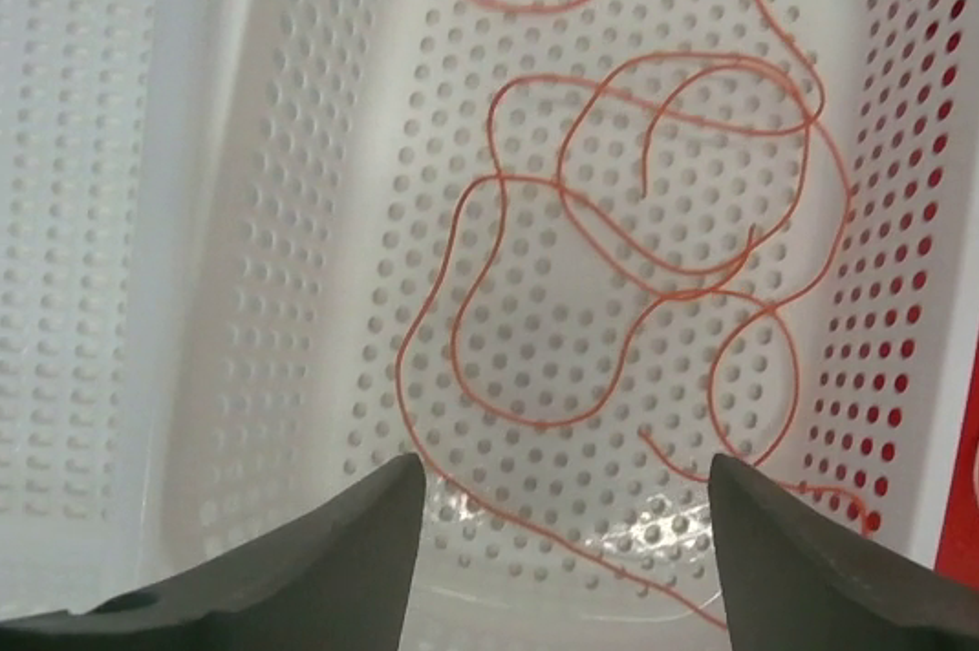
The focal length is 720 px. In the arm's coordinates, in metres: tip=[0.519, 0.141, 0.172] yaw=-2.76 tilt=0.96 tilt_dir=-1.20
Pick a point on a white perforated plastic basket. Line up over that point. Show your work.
White perforated plastic basket: pixel (233, 147)
Going straight down, the gripper lands at: (560, 472)
Offset right in the image: about -0.099 m
Offset up in the image: about 0.099 m
Image right, in the arm's axes = (cos(yaw), sin(yaw)) = (cos(-2.76), sin(-2.76)) = (-0.928, -0.372)
Image up, in the arm's axes = (-sin(yaw), cos(yaw)) = (0.372, -0.928)
Move = offset right * image right + offset up * image up = -0.099 * (-0.928, -0.372) + 0.099 * (0.372, -0.928) = (0.129, -0.055) m
Target = tip + move = (0.519, 0.141) + (0.129, -0.055) = (0.648, 0.086) m
Length of the move = sqrt(0.129^2 + (-0.055)^2) = 0.140 m
Lined up already (within 0.02 m)? 0.140 >= 0.02, so no
